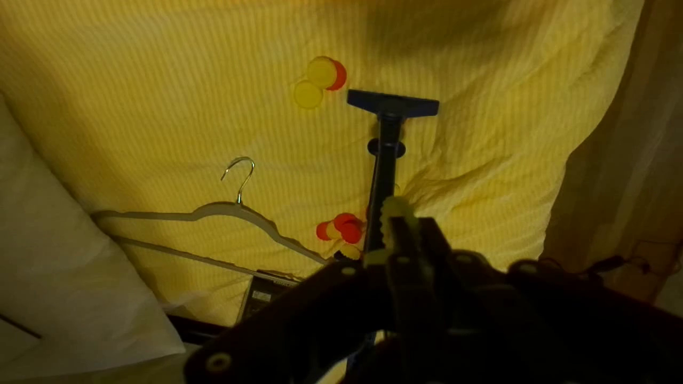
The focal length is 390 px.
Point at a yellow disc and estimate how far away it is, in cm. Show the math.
Pixel: (307, 92)
Endpoints: (295, 86), (319, 104)
Span in pixels = sqrt((319 - 295)^2 + (104 - 86)^2) = 30 px
True span ≈ 3.2 cm
Distance from the camera = focal length * true span / span in pixels = 390 * 3.2 / 30 = 41.6 cm
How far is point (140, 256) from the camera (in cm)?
61.9
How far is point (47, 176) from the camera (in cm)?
49.3
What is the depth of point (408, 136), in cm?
44.8
